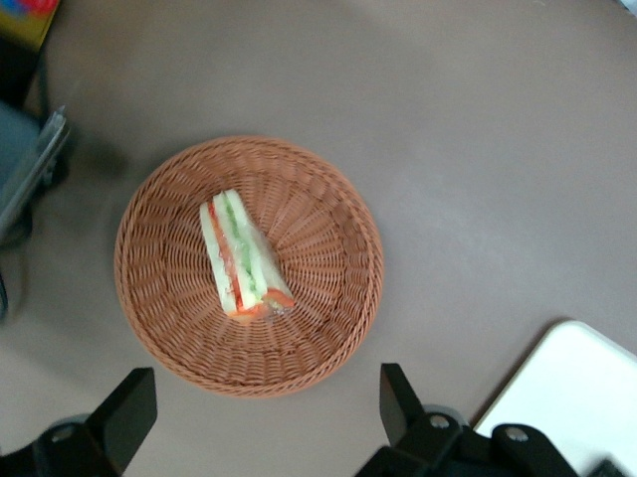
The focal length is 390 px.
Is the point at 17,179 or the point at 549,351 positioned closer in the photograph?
the point at 17,179

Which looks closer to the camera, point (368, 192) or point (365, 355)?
point (368, 192)

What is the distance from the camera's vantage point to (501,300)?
486 millimetres

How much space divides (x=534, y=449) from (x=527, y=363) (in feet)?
1.540

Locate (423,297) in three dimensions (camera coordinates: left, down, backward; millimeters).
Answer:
(-128, 68, -486)

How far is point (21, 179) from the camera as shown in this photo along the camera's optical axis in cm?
38.1

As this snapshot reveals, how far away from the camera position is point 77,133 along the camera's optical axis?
452mm

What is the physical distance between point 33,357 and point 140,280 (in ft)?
0.658

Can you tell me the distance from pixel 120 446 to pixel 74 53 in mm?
480

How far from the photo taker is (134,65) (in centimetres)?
44.0

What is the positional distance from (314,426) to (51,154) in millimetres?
444

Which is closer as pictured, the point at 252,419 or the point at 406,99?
the point at 406,99

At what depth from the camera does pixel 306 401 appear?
507mm

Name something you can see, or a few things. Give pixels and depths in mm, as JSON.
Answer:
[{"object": "tray", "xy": [576, 389], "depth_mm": 501}, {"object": "sandwich", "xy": [242, 256], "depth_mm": 381}, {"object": "basket", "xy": [329, 329], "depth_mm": 474}]

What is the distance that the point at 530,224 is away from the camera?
0.471 meters

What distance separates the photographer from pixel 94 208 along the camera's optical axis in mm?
466

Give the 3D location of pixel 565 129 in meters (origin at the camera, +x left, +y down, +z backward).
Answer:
(-0.289, -0.135, -0.454)

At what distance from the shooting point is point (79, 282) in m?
0.481
